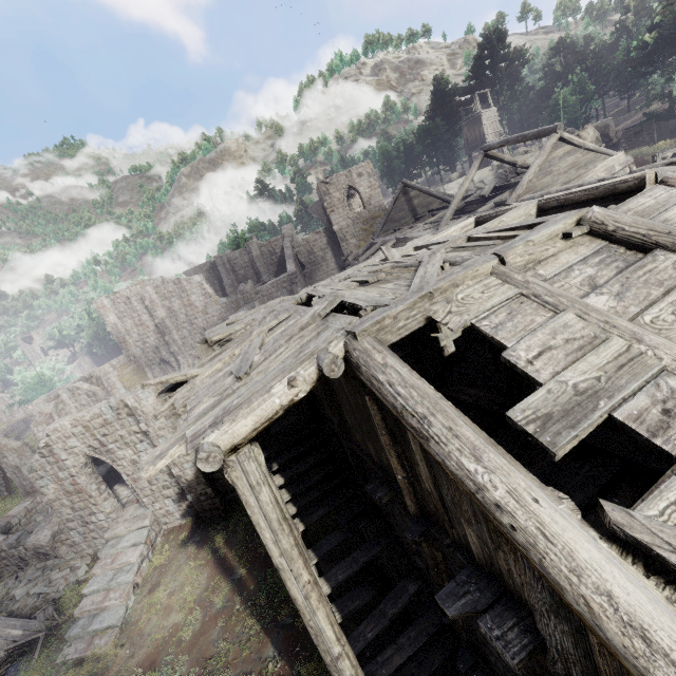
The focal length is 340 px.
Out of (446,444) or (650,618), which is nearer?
(650,618)

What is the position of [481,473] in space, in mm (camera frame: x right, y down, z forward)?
(1320, 1252, 3117)

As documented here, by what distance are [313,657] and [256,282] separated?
38.2 meters

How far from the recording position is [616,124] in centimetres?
5341

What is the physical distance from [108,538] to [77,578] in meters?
2.84

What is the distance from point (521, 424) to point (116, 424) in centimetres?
1775

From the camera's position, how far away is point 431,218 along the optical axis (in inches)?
985

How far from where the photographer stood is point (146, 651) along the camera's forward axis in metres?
12.8

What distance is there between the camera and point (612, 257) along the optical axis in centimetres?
512

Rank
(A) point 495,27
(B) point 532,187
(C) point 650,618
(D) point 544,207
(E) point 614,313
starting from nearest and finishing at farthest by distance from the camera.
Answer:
(C) point 650,618 < (E) point 614,313 < (D) point 544,207 < (B) point 532,187 < (A) point 495,27

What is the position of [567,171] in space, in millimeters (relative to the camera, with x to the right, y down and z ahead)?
(11268, -8160, 16578)

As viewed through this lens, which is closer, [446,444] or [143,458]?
[446,444]

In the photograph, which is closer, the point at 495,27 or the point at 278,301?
the point at 278,301

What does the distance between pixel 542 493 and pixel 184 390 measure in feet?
19.3

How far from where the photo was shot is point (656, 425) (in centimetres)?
325

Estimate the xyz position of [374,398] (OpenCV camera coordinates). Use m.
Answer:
(0.51, 0.85, 4.75)

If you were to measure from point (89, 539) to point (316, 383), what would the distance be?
21.2m

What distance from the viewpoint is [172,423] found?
15.6 m

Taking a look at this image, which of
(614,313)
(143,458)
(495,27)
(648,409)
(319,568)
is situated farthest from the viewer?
(495,27)

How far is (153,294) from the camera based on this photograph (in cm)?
3381

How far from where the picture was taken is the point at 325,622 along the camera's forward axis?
503 centimetres

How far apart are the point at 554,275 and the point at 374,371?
3159 millimetres

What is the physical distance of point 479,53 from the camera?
46375 mm
